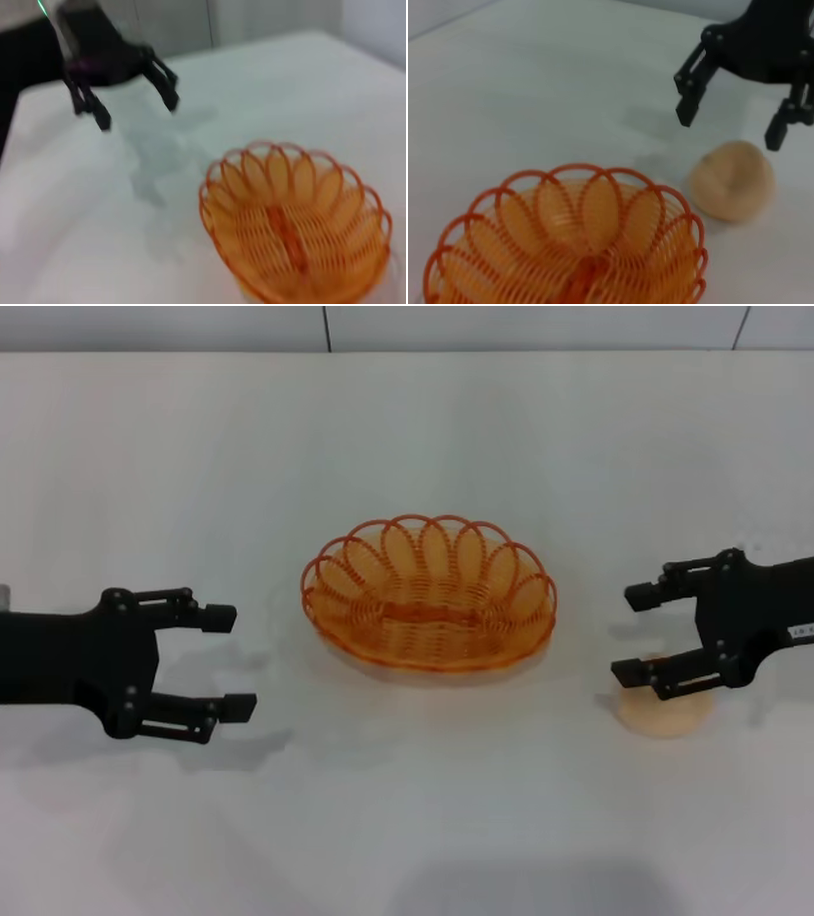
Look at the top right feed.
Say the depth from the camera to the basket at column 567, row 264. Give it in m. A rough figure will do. 0.38
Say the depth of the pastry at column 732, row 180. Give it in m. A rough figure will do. 0.45
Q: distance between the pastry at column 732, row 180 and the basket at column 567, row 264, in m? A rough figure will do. 0.14
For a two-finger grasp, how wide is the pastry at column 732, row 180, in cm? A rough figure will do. 6
